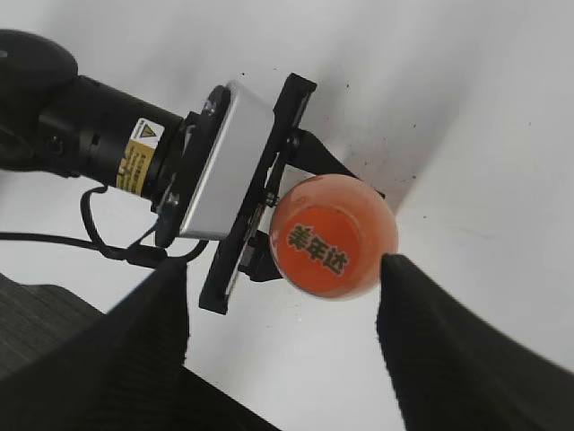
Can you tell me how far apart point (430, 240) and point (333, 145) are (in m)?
0.117

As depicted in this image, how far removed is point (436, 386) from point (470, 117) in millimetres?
327

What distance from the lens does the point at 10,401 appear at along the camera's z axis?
61mm

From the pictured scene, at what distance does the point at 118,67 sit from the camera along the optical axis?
0.437 m

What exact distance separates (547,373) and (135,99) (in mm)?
249

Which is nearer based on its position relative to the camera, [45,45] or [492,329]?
[492,329]

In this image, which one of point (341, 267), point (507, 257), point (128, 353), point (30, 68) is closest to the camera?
point (128, 353)

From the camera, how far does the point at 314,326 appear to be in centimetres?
39.5

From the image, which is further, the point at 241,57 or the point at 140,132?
the point at 241,57

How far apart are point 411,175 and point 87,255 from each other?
322 millimetres

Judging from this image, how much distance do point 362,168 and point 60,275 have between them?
0.320 meters

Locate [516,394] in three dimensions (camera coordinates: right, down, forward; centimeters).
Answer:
(3.2, 2.8, 6.3)

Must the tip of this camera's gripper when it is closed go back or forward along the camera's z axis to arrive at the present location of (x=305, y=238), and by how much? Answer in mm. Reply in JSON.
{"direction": "forward", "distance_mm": 26}

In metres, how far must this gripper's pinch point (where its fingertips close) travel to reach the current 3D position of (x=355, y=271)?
0.034

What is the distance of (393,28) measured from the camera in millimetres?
382

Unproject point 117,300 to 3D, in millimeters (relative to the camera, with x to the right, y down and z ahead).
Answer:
(-168, 99, 435)

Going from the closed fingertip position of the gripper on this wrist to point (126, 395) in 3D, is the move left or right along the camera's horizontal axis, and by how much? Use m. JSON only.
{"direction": "left", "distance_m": 0.027}

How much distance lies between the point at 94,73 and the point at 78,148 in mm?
235

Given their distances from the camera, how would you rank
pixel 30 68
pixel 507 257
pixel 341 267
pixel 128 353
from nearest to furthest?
pixel 128 353
pixel 341 267
pixel 30 68
pixel 507 257

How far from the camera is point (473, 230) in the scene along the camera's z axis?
36.7 centimetres

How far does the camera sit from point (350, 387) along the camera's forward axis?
0.389 metres

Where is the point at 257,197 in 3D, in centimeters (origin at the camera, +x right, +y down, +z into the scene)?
(-1.8, -0.1, 26.0)

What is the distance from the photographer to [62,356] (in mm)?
75

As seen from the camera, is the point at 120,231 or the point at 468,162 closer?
the point at 468,162

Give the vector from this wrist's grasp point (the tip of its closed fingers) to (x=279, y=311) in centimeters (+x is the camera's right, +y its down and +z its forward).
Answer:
(-0.8, 7.7, 28.1)

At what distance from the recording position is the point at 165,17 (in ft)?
1.403

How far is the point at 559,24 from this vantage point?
355mm
